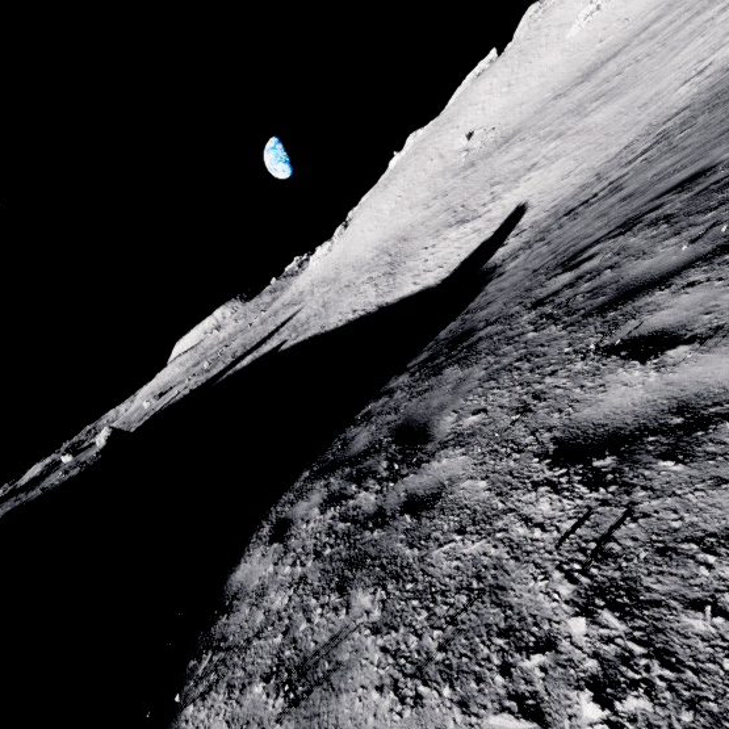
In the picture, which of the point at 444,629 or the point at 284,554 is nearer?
the point at 444,629

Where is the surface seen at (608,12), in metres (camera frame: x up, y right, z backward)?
(43.81, 30.37, -52.09)

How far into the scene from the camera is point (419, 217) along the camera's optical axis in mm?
56359

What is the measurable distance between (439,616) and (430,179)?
7004 centimetres

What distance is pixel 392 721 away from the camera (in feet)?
6.27

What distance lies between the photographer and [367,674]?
2230 millimetres

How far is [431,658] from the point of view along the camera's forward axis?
2.06m

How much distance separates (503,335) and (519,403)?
260 cm

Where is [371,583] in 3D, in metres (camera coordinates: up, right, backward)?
(-1.48, 0.04, -2.88)

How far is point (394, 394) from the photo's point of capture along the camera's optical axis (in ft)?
25.2

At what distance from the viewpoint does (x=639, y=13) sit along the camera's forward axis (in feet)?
153

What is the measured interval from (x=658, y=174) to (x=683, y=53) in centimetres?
2500

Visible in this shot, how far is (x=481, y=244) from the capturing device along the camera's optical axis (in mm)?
31490

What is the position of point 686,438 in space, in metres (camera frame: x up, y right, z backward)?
(-0.36, 1.59, -2.13)

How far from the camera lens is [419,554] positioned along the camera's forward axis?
2.81 metres

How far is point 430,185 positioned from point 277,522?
66019mm

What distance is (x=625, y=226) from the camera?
6.63 m

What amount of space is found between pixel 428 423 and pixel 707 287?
2638 mm

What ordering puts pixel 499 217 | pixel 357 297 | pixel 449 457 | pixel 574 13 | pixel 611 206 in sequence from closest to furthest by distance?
pixel 449 457 → pixel 611 206 → pixel 499 217 → pixel 357 297 → pixel 574 13

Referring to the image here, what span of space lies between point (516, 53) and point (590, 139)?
51091mm

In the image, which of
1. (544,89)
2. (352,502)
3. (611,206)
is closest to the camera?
(352,502)

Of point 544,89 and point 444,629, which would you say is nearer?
point 444,629

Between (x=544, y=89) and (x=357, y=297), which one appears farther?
(x=544, y=89)
